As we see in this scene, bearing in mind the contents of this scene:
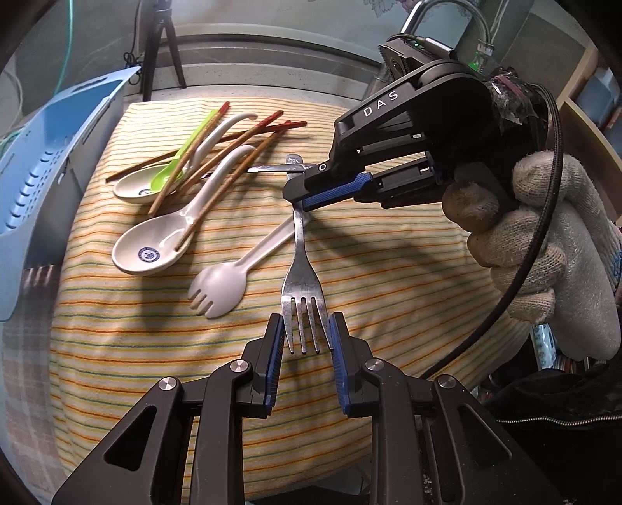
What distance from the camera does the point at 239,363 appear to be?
0.263ft

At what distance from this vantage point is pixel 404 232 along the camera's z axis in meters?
0.207

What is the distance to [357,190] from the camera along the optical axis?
161 mm

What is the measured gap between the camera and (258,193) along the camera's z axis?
0.189 metres

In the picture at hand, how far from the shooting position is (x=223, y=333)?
127 mm

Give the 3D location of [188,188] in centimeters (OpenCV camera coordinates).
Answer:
(-9.4, -5.6, 16.9)

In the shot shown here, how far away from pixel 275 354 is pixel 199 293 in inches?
2.78

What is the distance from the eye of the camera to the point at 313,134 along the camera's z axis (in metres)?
0.258

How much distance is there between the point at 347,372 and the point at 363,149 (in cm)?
11.3

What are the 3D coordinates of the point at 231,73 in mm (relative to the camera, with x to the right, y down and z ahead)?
(-147, -362, 347)

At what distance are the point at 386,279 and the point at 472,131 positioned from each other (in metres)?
0.121

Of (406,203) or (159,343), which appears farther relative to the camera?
(406,203)

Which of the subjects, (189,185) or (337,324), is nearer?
(337,324)

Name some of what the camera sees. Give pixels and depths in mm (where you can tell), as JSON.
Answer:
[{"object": "blue slotted basket", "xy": [34, 187]}, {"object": "steel fork", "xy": [298, 248]}, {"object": "white spork", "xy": [222, 288], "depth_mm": 138}, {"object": "green spoon", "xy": [167, 176], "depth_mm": 157}, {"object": "striped cloth", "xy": [388, 272], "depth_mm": 178}]

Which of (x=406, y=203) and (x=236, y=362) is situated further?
(x=406, y=203)

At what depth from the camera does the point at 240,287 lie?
0.467ft

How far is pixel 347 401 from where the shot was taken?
0.219 ft

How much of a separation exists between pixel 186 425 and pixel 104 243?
0.141 metres
